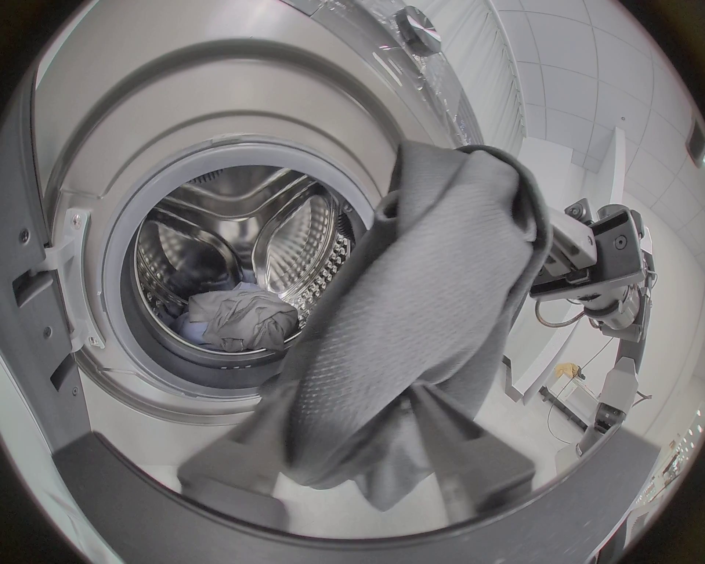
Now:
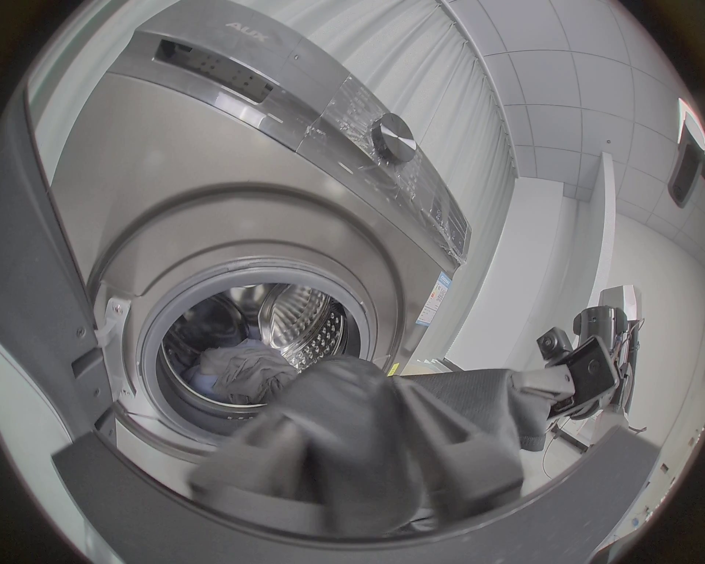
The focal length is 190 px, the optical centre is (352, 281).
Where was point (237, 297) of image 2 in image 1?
[228, 237]
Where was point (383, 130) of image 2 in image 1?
[409, 19]
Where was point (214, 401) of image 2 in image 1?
[204, 349]
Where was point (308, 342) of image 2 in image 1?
[307, 286]
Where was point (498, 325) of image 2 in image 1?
hidden
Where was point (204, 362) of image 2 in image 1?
[193, 308]
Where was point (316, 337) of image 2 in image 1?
[317, 280]
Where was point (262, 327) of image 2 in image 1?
[257, 269]
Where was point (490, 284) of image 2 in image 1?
hidden
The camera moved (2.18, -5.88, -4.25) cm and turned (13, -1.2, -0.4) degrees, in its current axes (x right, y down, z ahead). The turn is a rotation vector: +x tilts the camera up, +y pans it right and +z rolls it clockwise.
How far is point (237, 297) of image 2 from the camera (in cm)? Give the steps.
Same point in image 1: (228, 237)
Lens distortion: too large to triangulate
Estimated depth ≈ 42.9 cm
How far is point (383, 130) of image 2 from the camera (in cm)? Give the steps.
Same point in image 1: (409, 19)
Lens distortion: too large to triangulate
Estimated depth ≈ 16.2 cm
